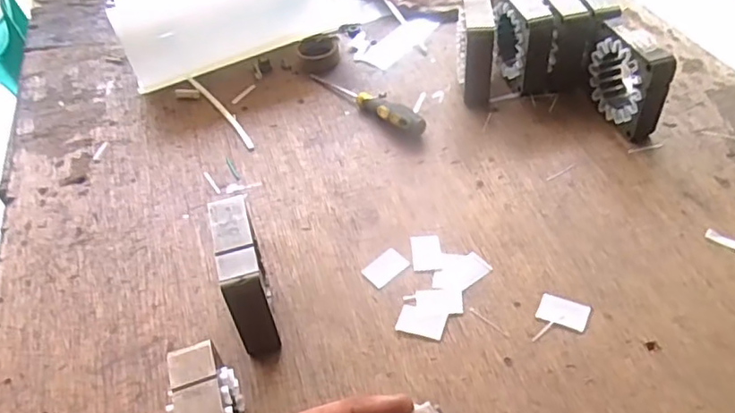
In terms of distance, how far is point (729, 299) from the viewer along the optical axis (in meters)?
0.389

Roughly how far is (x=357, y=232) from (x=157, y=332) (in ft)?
0.510

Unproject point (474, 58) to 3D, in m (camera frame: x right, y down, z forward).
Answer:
(0.092, -0.126, 0.518)

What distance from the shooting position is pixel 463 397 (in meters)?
0.359

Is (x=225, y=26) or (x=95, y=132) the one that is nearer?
(x=95, y=132)

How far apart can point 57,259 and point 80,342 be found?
83mm

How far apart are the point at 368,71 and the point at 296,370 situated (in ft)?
1.061

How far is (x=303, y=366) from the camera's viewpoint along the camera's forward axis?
38.1 centimetres

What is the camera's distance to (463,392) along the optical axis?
0.360 metres

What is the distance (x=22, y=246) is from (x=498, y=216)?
363 mm

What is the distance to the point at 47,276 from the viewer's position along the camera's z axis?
44.4 centimetres

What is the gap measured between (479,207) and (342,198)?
10.6 cm

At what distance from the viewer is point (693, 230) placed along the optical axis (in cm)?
43.0

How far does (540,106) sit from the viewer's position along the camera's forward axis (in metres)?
0.540

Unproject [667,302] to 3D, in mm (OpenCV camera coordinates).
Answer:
(194, 62, 391)

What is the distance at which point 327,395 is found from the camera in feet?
1.201

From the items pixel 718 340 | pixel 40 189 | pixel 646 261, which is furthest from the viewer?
pixel 40 189

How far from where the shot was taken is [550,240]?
435mm

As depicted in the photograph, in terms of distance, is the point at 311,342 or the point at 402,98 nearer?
the point at 311,342

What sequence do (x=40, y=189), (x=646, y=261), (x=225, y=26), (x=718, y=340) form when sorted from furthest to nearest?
(x=225, y=26) → (x=40, y=189) → (x=646, y=261) → (x=718, y=340)

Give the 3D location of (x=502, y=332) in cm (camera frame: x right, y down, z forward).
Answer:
(8.6, 8.1, 38.6)

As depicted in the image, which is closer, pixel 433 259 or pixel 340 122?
pixel 433 259

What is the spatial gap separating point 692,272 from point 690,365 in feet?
0.237
